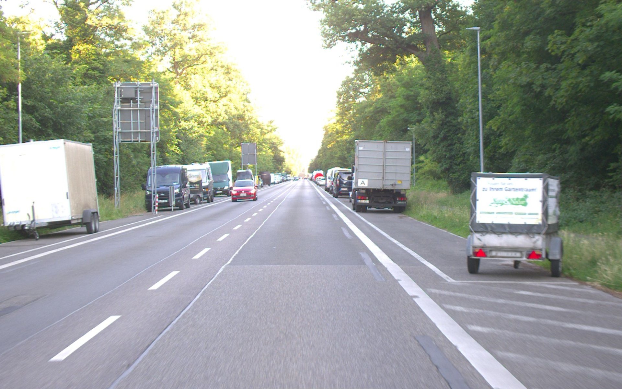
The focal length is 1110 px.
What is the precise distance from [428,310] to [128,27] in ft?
223

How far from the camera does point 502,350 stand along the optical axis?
10.2m

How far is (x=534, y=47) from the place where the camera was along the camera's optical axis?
35.2 meters

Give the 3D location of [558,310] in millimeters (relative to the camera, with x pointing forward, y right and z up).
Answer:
(13433, 3014, -1438)

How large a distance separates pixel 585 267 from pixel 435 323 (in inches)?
271

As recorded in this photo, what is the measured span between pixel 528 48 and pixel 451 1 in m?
32.9

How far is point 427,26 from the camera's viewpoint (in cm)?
7097

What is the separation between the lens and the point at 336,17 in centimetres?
6992

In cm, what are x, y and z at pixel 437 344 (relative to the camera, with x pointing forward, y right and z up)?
(1053, 122, -145)

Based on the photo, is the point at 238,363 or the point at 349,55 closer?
the point at 238,363

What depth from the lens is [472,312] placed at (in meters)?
13.2

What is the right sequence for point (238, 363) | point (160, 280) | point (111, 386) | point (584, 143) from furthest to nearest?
point (584, 143) > point (160, 280) > point (238, 363) > point (111, 386)

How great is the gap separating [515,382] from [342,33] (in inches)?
2386

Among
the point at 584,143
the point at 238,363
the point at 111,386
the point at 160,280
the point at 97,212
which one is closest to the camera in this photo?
the point at 111,386

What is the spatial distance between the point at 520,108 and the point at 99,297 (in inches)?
1255

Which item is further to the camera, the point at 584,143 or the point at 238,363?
the point at 584,143

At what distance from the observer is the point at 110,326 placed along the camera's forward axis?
1177 cm

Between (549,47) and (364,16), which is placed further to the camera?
(364,16)

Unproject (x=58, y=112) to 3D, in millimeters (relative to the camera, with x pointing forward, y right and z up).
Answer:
(56112, -12657, 3923)

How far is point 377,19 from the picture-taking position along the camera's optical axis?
220 feet

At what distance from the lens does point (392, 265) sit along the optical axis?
1965cm

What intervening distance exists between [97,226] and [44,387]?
85.2ft

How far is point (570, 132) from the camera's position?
42436mm
